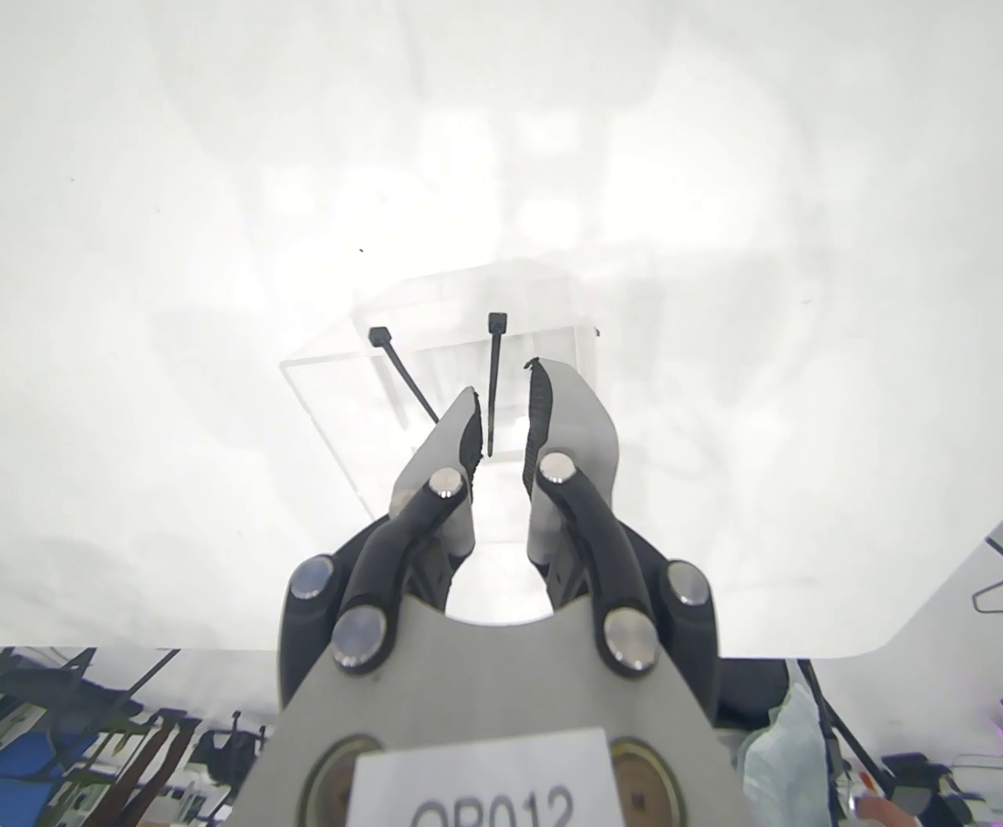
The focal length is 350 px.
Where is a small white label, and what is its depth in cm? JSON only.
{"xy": [555, 779], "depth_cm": 4.4}
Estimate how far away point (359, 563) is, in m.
0.069
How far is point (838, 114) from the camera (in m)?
0.094
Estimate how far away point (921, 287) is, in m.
0.116
